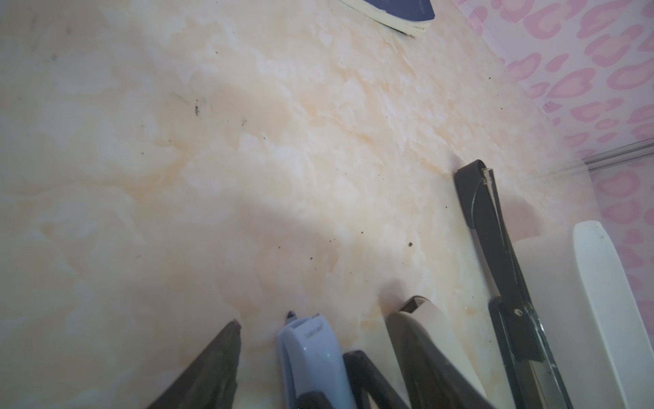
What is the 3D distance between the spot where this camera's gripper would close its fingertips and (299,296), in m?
0.044

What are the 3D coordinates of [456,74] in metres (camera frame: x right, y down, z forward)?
(0.202, -0.176, 0.333)

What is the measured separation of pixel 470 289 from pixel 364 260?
137 millimetres

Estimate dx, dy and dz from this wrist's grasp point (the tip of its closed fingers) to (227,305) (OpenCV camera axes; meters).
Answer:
(-0.046, -0.003, 0.023)

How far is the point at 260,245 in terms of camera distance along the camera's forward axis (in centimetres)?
13.2

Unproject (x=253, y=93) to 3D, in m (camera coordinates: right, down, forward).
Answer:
(-0.044, -0.069, 0.154)

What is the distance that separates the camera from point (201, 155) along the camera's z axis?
128 mm

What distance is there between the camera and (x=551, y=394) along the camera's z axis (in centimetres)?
20.4

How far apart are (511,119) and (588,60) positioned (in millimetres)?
247

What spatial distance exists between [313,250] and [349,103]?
4.94 inches

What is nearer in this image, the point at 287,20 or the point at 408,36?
the point at 287,20

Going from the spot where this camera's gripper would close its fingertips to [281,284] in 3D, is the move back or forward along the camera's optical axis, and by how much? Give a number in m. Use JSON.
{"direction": "forward", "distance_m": 0.039}

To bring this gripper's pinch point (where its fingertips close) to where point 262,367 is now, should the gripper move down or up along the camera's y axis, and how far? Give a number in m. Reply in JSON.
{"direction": "down", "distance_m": 0.028}

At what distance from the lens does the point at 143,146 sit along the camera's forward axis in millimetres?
115

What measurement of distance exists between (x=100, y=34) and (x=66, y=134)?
2.16 inches

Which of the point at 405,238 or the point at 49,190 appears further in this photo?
the point at 405,238

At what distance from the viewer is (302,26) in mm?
194

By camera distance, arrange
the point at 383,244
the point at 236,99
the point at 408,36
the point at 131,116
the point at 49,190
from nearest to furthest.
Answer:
the point at 49,190
the point at 131,116
the point at 236,99
the point at 383,244
the point at 408,36

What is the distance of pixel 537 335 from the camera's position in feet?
0.685

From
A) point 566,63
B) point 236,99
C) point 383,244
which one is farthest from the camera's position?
point 566,63

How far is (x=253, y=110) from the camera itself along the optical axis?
15.1cm

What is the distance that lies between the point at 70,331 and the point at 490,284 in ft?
1.063

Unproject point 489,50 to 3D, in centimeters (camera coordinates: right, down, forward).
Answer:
(33.2, -27.7, 44.1)

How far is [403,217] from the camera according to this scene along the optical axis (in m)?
0.200

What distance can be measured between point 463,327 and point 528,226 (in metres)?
0.231

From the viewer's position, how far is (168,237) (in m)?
0.111

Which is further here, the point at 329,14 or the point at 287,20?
the point at 329,14
